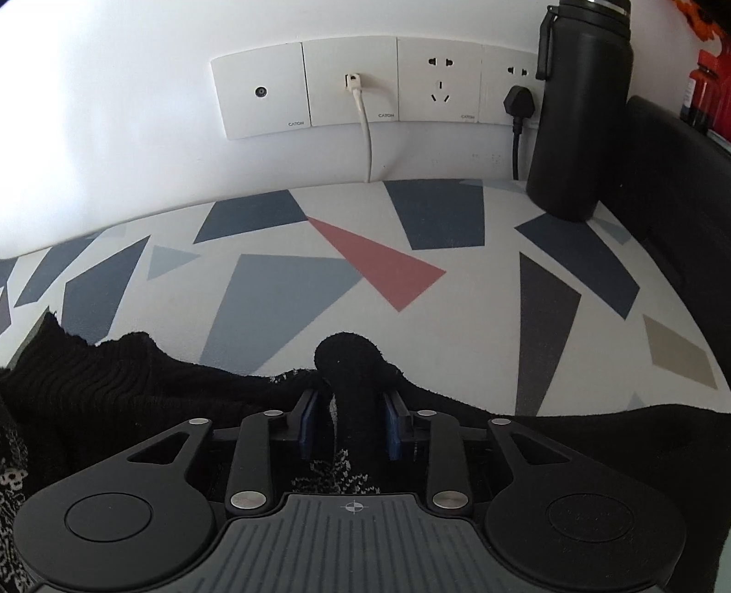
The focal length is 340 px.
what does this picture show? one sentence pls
It shows a robot or hand-held gripper at a piece of black cloth on a patterned surface, with a black bottle and wall sockets in the background.
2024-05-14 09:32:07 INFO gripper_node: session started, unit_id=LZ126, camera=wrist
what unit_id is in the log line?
LZ126
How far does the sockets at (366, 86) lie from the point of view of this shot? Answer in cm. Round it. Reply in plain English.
The distance from the camera to the sockets at (366, 86) is 29 cm.
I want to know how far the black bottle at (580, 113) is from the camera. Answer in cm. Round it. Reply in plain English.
From the lens, the black bottle at (580, 113) is about 24 cm away.
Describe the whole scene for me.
A gripper reaches over dark, bunched-up fabric lying on a white surface printed with grey, blue, red and tan angular shapes. Behind it is a white wall with a row of outlet plates, two of them with plugs in. A tall black bottle stands at the back right, next to a dark object with a small red bottle on it.
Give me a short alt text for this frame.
Gripper camera view of rumpled black fabric on a surface with a geometric pattern, with wall outlets behind.
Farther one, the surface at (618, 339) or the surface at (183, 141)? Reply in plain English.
Between the surface at (618, 339) and the surface at (183, 141), the more distant from the lens is the surface at (183, 141).
